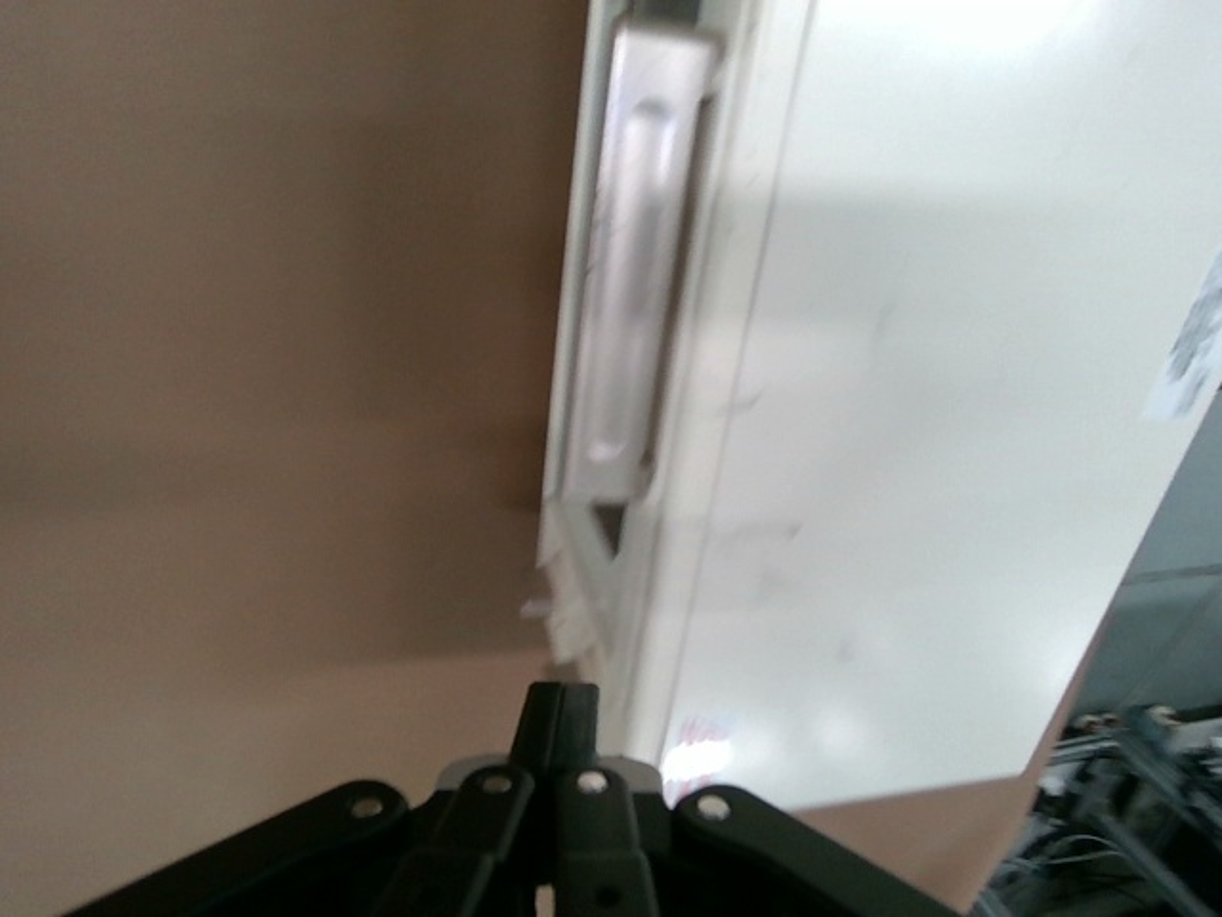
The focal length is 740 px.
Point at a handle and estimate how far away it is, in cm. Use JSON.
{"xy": [663, 65], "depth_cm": 18.2}
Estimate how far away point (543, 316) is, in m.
0.400
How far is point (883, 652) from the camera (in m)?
0.277
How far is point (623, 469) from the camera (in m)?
0.230
